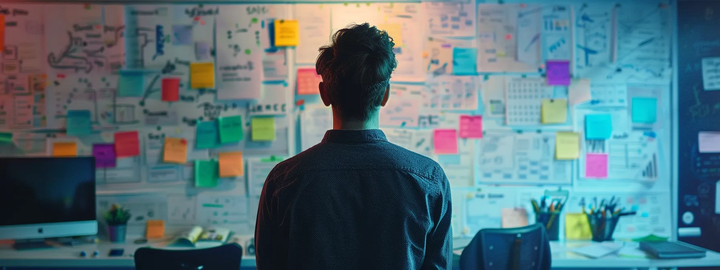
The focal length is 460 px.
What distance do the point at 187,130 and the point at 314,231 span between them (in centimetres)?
183

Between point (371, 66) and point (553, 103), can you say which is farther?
point (553, 103)

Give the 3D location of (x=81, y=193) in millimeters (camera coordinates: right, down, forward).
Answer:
(-1408, 295, 2299)

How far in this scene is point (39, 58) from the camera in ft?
8.27

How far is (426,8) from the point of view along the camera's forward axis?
2543 mm

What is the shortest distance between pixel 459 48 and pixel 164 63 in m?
1.64

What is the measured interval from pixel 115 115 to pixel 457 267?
6.72 feet

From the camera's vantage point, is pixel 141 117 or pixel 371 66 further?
pixel 141 117

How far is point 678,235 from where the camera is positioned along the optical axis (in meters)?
2.57

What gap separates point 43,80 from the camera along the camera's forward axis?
99.3 inches

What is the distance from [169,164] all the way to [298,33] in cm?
103

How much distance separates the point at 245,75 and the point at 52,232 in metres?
1.23

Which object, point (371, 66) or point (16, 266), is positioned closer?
point (371, 66)

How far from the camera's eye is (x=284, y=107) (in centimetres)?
254

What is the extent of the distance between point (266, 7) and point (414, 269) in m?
1.93

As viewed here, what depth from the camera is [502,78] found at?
2549 millimetres

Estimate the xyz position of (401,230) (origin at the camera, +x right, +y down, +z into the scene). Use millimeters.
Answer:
(87, 198, 947)

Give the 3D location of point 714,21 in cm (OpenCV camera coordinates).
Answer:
(197, -63, 252)

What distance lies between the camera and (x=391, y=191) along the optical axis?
0.95 meters

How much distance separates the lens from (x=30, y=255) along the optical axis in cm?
221

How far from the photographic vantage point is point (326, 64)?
974mm
